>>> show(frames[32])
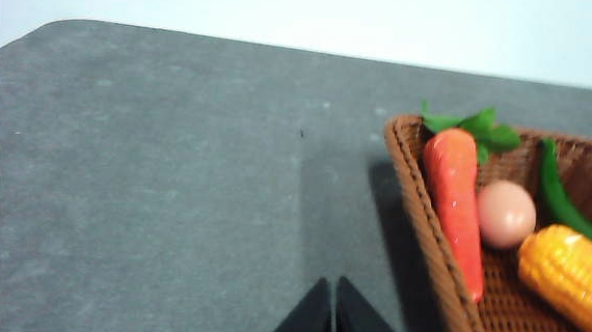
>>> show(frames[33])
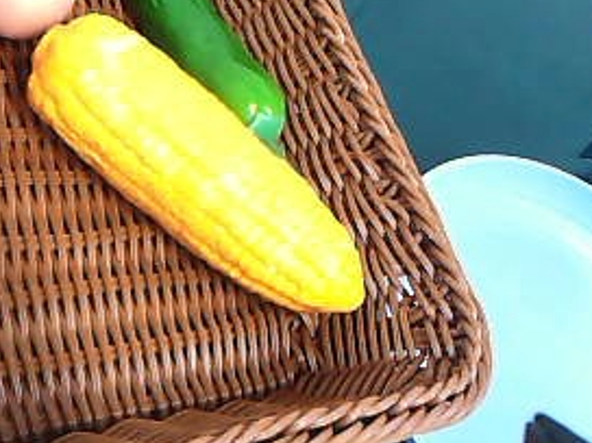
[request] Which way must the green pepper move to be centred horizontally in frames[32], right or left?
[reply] Left.
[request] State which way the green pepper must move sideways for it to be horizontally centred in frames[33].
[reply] Right.
